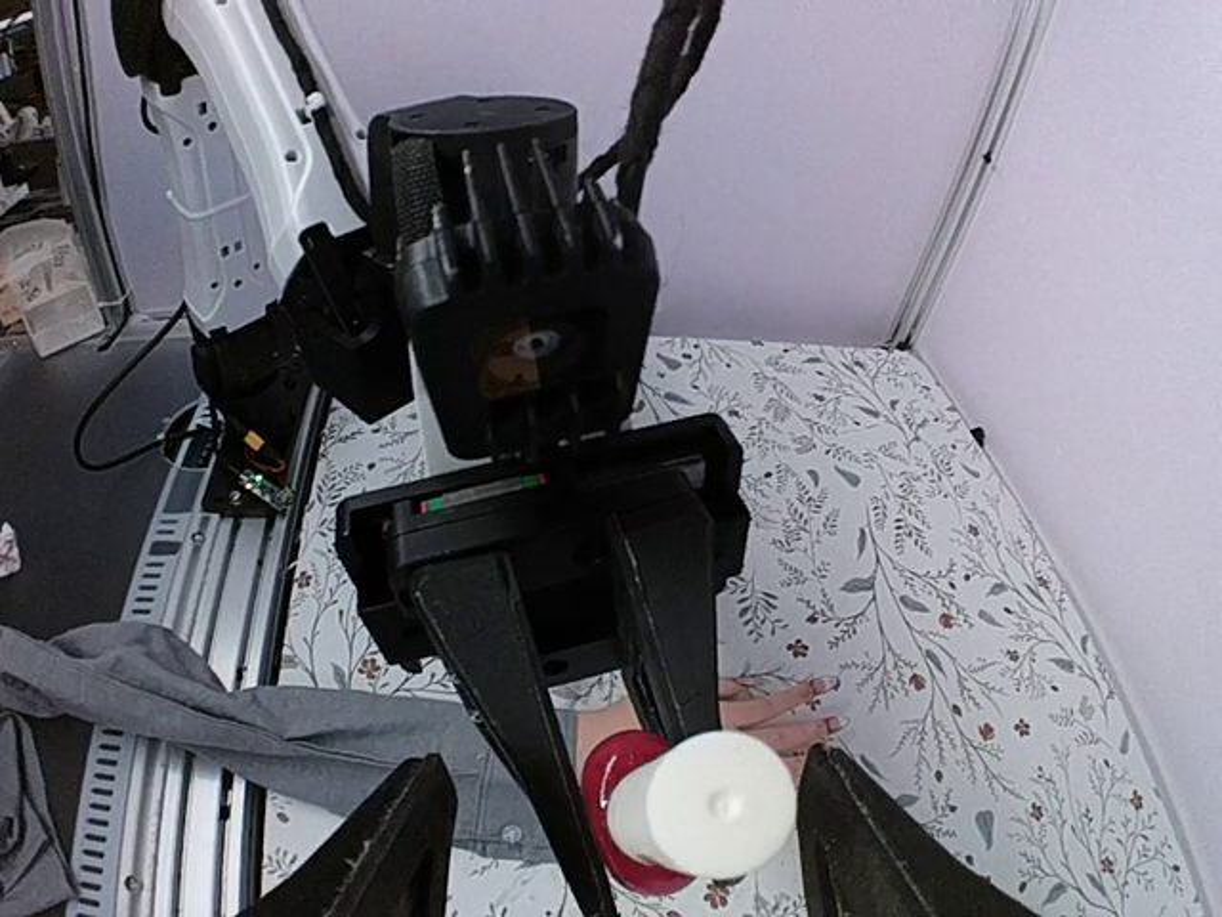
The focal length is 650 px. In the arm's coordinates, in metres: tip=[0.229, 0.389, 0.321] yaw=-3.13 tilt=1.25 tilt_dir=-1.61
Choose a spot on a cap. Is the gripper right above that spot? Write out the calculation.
Cap: at (715, 803)
Where the gripper would land: (610, 811)
Offset right in the image: about 0.004 m
Offset up in the image: about -0.013 m
Image right, in the arm's axes = (cos(yaw), sin(yaw)) = (cos(-3.13), sin(-3.13)) = (-1.000, -0.012)
Image up, in the arm's axes = (-sin(yaw), cos(yaw)) = (0.012, -1.000)
Move = offset right * image right + offset up * image up = 0.004 * (-1.000, -0.012) + (-0.013) * (0.012, -1.000) = (-0.004, 0.013) m
New position = tip + move = (0.229, 0.389) + (-0.004, 0.013) = (0.225, 0.402) m
Distance to move = sqrt((-0.004)^2 + 0.013^2) = 0.014 m
Lined up (within 0.02 m)? 0.014 < 0.02, so yes
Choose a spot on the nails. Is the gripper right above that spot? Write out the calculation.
Nails: at (827, 682)
Where the gripper would land: (610, 811)
Offset right in the image: about 0.190 m
Offset up in the image: about 0.159 m
Image right, in the arm's axes = (cos(yaw), sin(yaw)) = (cos(-3.13), sin(-3.13)) = (-1.000, -0.012)
Image up, in the arm's axes = (-sin(yaw), cos(yaw)) = (0.012, -1.000)
Move = offset right * image right + offset up * image up = 0.190 * (-1.000, -0.012) + 0.159 * (0.012, -1.000) = (-0.188, -0.161) m
New position = tip + move = (0.229, 0.389) + (-0.188, -0.161) = (0.041, 0.228) m
Distance to move = sqrt((-0.188)^2 + (-0.161)^2) = 0.248 m
Lined up (within 0.02 m)? 0.248 >= 0.02, so no
